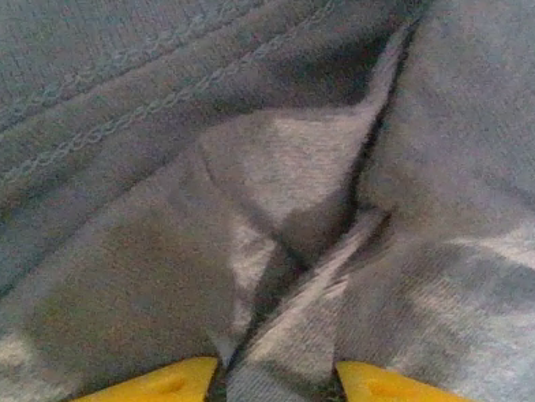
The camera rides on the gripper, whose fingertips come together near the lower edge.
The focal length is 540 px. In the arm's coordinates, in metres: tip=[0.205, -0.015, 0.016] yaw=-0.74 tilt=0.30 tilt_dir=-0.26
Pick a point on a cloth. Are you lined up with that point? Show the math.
Cloth: at (296, 268)
Where the gripper would land: (278, 386)
Gap right in the picture ≈ 0.003 m
Gap up in the picture ≈ 0.022 m
Picture right, in the arm's axes = (cos(yaw), sin(yaw)) = (cos(-0.74), sin(-0.74)) = (0.738, -0.674)
Picture up, in the arm's axes = (-sin(yaw), cos(yaw)) = (0.674, 0.738)
Move = gap right × picture right + gap up × picture up = 0.003 × (0.738, -0.674) + 0.022 × (0.674, 0.738) = (0.017, 0.014) m
Goal = tip + move = (0.205, -0.015) + (0.017, 0.014) = (0.222, -0.001) m
Distance to move = √(0.017² + 0.014²) = 0.022 m
Lined up (within 0.02 m)? 0.022 ≥ 0.02, so no
